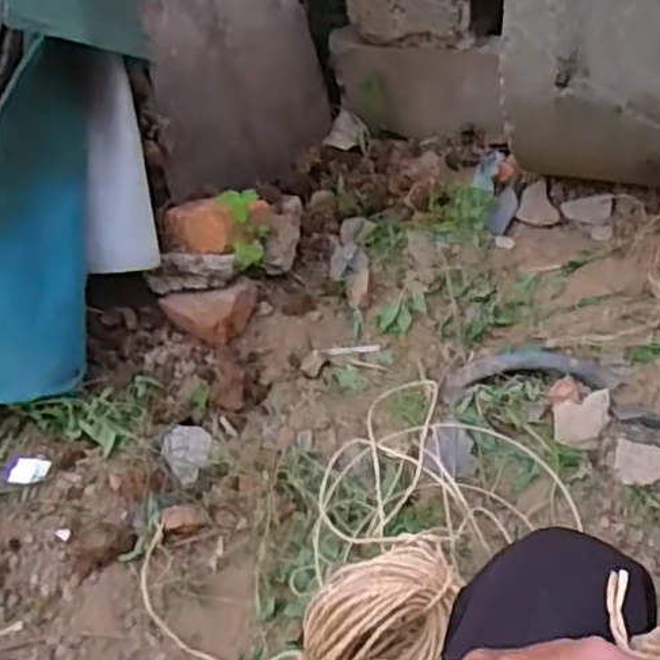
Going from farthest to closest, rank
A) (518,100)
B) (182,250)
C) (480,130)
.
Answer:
(480,130), (182,250), (518,100)

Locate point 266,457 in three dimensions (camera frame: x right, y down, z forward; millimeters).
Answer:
(-79, 173, 1069)

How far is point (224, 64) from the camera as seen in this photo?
1329 mm

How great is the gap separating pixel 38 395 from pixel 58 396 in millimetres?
35

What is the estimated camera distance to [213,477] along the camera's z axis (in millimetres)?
1068

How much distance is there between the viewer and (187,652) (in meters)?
0.942

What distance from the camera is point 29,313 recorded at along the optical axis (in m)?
1.121

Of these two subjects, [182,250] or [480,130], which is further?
[480,130]

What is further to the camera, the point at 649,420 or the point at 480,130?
the point at 480,130

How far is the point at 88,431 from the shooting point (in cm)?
117.7

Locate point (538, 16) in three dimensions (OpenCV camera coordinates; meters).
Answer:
(0.277, -0.407, 1.018)

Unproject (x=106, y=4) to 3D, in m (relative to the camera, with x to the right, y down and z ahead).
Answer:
(-0.281, -0.421, 1.096)

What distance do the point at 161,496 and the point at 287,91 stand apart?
777mm

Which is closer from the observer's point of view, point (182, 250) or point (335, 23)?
point (182, 250)

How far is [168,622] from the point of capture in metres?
0.969

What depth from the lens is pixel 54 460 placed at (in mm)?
1191

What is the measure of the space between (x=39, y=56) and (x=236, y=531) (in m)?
0.644

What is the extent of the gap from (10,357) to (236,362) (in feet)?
1.008

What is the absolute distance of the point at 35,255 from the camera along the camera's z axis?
111.3 cm

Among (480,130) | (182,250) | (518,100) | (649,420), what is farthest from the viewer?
(480,130)

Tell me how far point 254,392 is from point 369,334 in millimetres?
200

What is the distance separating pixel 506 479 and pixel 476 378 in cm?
14.5

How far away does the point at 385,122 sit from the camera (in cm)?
154.8
